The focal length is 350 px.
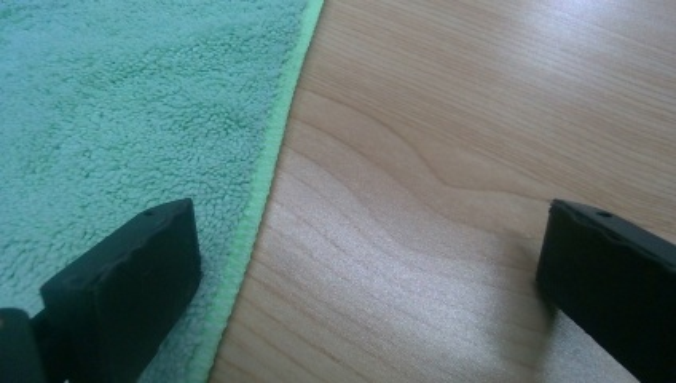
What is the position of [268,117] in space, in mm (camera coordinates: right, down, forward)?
(-22, -24, 113)

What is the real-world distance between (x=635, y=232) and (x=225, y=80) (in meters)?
0.115

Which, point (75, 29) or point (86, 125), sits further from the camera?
point (75, 29)

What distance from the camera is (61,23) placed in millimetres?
131

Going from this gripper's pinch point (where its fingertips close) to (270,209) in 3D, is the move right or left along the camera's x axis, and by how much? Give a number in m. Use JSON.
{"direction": "left", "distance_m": 0.029}

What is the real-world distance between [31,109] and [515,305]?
0.154 m

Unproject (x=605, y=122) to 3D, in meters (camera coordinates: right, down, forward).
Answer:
(0.092, -0.024, 0.119)

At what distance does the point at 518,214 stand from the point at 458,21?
86 mm

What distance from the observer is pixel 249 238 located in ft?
0.329

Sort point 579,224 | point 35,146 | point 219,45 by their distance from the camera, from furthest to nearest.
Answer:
1. point 219,45
2. point 35,146
3. point 579,224

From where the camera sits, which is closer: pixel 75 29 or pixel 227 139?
pixel 227 139

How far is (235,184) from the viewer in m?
0.097

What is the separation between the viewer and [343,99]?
0.124 m

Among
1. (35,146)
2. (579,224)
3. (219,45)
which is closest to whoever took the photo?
(579,224)

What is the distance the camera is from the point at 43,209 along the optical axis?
0.303 feet

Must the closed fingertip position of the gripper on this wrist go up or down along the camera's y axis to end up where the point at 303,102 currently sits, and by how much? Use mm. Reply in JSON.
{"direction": "up", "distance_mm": 38}

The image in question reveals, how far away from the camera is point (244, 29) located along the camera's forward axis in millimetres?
128

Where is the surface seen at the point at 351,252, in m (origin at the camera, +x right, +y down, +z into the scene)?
(0.004, 0.018, 0.099)

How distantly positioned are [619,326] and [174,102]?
0.410 feet

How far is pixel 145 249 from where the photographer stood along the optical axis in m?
0.065

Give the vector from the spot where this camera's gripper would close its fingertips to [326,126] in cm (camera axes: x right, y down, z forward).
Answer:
(-1.3, -2.8, 0.6)

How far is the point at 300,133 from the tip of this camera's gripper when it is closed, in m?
0.034

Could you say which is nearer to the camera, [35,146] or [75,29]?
[35,146]

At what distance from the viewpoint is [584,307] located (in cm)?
7.1

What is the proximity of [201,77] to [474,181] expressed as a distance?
95 millimetres

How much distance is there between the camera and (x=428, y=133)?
117 millimetres

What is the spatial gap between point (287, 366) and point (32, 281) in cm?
6.6
